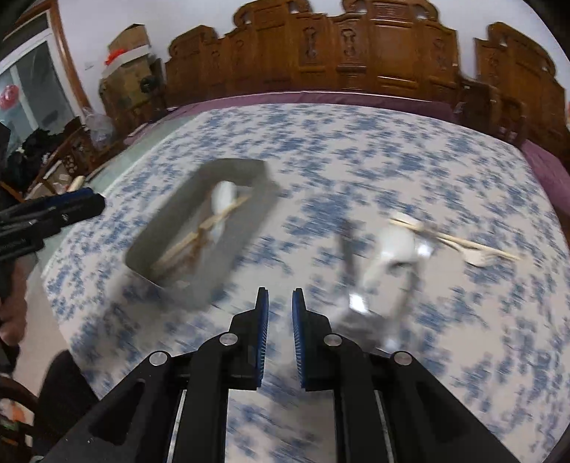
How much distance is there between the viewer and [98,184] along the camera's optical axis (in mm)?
580

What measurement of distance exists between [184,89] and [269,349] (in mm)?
1954

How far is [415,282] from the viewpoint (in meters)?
0.205

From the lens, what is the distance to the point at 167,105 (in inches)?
63.42

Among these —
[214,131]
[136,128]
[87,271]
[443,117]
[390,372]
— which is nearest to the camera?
[390,372]

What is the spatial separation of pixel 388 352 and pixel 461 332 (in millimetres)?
84

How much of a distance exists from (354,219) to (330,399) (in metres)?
0.205

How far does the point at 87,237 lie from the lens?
370 millimetres

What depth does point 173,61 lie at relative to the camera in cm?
132.6

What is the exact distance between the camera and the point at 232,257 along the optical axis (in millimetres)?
252

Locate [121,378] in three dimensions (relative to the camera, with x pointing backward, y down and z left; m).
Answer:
(-0.172, 0.170, 0.190)

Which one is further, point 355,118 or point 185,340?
point 355,118

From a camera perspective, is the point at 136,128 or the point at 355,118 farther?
the point at 136,128

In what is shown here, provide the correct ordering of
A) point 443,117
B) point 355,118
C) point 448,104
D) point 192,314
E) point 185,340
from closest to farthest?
point 185,340
point 192,314
point 355,118
point 443,117
point 448,104

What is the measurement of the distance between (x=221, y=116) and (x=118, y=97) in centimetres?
151.9

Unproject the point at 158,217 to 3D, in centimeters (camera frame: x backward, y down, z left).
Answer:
(-27.6, -2.0, 17.0)

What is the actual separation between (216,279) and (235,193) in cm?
15.9

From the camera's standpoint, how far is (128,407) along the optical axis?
1.58 inches

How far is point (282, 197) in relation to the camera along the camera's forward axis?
1.068ft

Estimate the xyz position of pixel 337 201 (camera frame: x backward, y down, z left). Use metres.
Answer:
(-0.302, -0.040, -0.071)

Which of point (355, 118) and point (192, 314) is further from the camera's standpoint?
point (355, 118)

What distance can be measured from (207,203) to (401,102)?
1.005 metres

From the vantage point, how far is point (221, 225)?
0.991 ft
